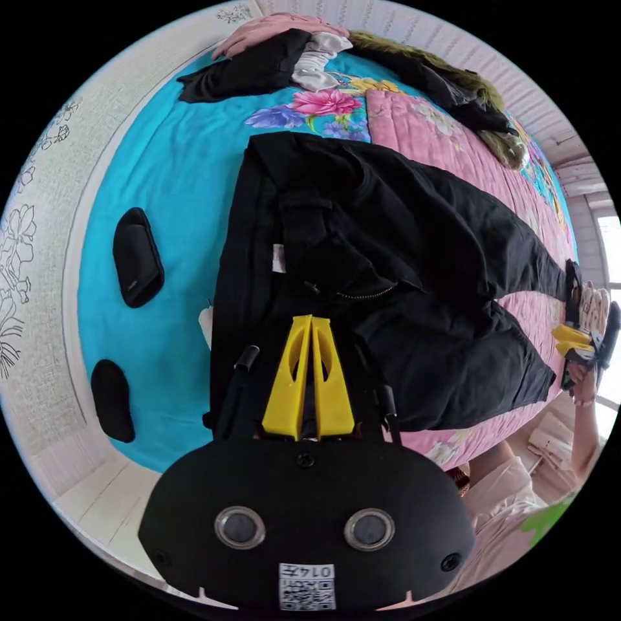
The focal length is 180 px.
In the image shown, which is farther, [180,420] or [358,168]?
[180,420]

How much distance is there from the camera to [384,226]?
0.169 m

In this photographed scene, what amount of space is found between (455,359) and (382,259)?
0.530ft

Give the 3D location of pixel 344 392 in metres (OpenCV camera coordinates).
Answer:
(0.014, 0.033, 0.074)

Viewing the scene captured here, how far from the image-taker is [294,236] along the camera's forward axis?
0.547ft

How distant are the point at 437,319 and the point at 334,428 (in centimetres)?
19.4

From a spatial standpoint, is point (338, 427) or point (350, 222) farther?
point (350, 222)

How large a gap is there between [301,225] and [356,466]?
18.5 centimetres

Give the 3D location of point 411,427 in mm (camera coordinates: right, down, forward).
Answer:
(118, 130, 173)

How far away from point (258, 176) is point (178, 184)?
0.120 m

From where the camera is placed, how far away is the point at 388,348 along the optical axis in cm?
18.3

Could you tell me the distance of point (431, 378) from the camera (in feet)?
0.595

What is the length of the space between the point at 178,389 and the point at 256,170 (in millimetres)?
278

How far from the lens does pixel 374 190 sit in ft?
0.525

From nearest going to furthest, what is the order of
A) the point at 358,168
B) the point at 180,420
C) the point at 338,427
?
the point at 338,427 → the point at 358,168 → the point at 180,420

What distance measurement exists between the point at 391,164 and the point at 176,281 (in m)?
0.286

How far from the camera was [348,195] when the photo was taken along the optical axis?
6.38 inches

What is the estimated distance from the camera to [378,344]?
0.598ft

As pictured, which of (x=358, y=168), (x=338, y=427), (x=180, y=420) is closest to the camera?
(x=338, y=427)

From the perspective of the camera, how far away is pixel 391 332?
7.28 inches

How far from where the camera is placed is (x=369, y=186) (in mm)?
159

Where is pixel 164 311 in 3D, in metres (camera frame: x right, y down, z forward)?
(-0.178, -0.007, 0.176)

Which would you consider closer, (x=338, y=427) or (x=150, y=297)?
(x=338, y=427)
